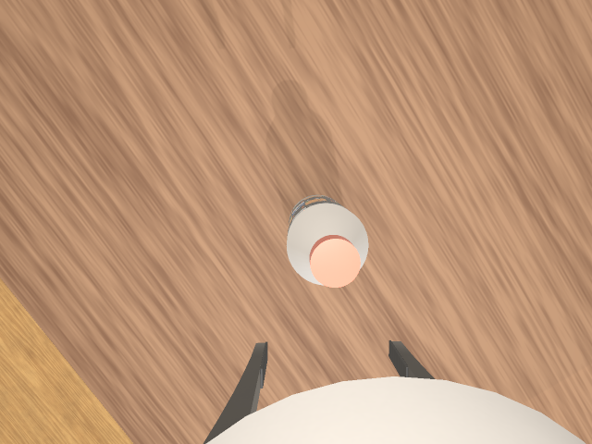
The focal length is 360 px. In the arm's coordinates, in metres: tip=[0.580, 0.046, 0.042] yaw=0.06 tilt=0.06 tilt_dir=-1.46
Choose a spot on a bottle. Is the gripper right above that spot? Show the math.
Bottle: pixel (330, 250)
Going straight down, the gripper lands at: (314, 275)
Offset right in the picture ≈ 0.008 m
Offset up in the picture ≈ 0.024 m
Picture right, in the arm's axes = (cos(yaw), sin(yaw)) = (cos(0.06), sin(0.06)) = (0.998, 0.060)
Picture up, in the arm's axes = (-sin(yaw), cos(yaw)) = (-0.060, 0.998)
Move = offset right × picture right + offset up × picture up = 0.008 × (0.998, 0.060) + 0.024 × (-0.060, 0.998) = (0.007, 0.024) m
New position = tip + move = (0.580, 0.046) + (0.007, 0.024) = (0.587, 0.070) m
Distance to move = √(0.007² + 0.024²) = 0.025 m
Lined up (within 0.02 m)? 0.025 ≥ 0.02, so no
